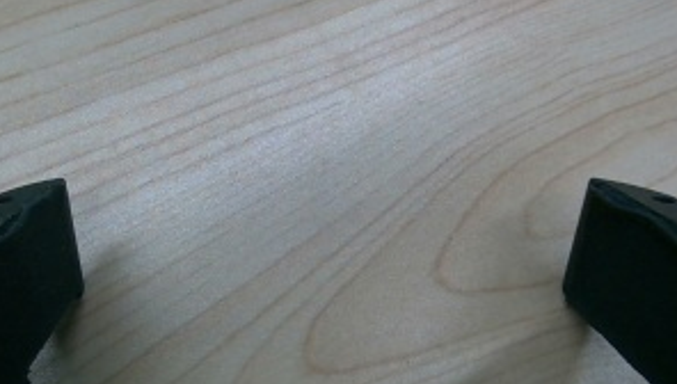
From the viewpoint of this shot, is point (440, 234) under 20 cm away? Yes
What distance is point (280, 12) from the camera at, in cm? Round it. 13 cm
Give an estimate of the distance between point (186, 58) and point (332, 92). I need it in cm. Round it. 4 cm
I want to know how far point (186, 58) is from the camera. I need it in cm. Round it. 12 cm
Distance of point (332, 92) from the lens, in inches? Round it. 5 in
